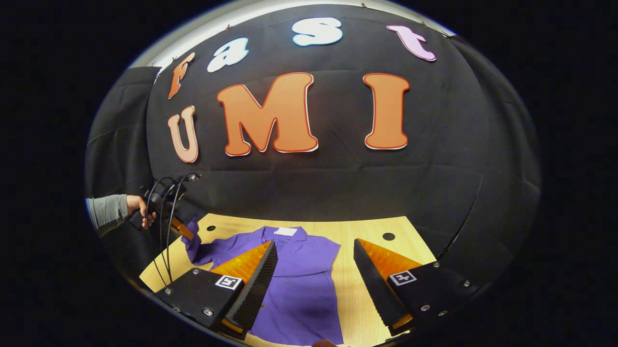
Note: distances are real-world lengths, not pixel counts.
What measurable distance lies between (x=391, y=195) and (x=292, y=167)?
424mm

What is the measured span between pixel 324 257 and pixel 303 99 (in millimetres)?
580

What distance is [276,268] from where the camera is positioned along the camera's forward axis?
0.41m

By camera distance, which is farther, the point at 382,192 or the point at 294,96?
the point at 382,192

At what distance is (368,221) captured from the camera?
665 millimetres

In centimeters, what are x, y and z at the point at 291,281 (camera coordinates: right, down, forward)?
(-5.4, 34.6, 36.3)

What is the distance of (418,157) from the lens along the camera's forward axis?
0.47 m

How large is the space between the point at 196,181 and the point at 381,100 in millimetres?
899

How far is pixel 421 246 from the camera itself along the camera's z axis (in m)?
0.43

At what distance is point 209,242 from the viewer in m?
0.54

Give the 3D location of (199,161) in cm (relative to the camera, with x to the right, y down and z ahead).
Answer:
(-50.9, -9.0, 58.1)

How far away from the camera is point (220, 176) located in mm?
611

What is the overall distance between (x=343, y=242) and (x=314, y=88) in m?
0.62

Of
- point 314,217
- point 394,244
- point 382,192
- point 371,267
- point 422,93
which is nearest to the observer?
point 371,267

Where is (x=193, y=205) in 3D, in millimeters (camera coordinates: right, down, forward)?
(-710, 188, 741)

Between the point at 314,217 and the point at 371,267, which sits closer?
the point at 371,267

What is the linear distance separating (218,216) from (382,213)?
0.88 m

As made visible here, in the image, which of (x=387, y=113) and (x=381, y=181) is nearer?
(x=387, y=113)

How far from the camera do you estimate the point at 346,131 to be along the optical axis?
45.9 centimetres

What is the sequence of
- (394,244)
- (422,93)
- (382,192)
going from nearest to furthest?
(422,93) → (394,244) → (382,192)

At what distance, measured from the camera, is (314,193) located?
612 millimetres

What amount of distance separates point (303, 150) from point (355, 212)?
0.39 m

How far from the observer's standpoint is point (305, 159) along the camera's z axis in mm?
526
